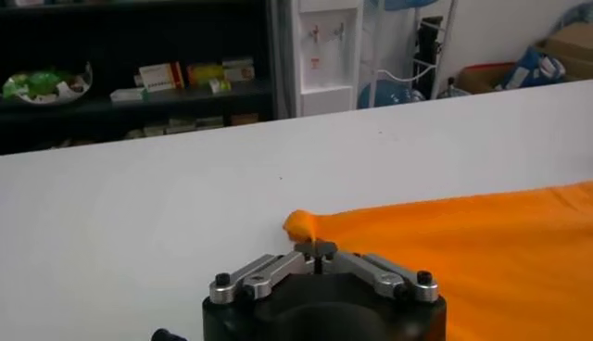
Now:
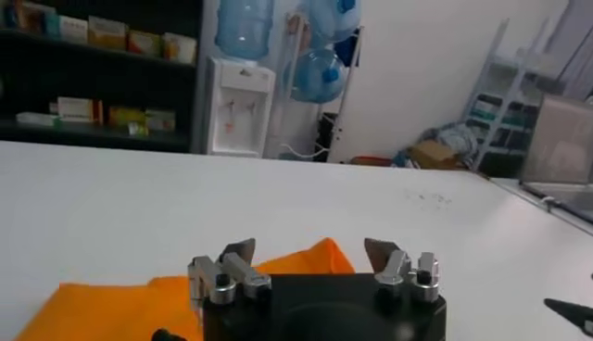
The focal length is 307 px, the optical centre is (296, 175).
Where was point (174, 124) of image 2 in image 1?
[253, 72]
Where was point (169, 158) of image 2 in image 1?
[293, 127]
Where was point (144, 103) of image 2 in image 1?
[218, 54]
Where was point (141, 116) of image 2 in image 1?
[219, 70]
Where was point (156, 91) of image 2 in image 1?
[227, 37]
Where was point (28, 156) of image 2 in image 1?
[122, 160]
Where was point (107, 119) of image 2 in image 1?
[188, 80]
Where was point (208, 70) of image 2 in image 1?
out of view
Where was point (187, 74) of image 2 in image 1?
[257, 9]
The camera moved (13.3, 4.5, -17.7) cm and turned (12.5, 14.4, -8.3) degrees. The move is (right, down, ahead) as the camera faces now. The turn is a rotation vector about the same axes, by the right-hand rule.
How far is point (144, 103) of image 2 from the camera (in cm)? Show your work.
Same point in image 1: (218, 54)
Lens distortion: small
Without the rotation = (218, 54) rotated by (-12.5, -14.4, 8.3) degrees = (152, 103)
Parallax in x = 152 − 144 = 8 px, too small to triangulate
Depth by eye ≈ 161.4 cm
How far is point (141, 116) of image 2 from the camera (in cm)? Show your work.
Same point in image 1: (219, 70)
Lens distortion: small
Without the rotation = (219, 70) rotated by (-12.5, -14.4, 8.3) degrees = (149, 119)
Parallax in x = 149 − 141 = 8 px, too small to triangulate
Depth by eye ≈ 156.5 cm
